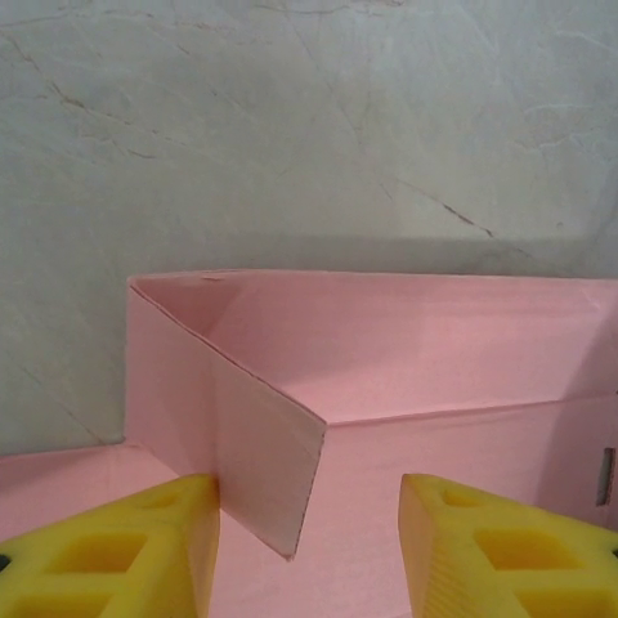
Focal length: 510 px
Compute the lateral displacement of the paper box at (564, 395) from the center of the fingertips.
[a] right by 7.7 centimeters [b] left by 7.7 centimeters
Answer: [a]
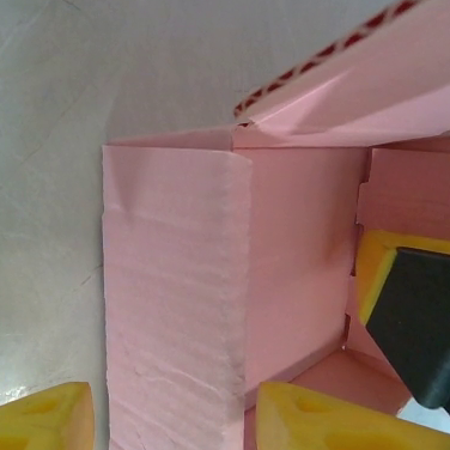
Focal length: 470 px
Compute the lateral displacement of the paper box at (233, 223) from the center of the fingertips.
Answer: right by 1.1 centimeters
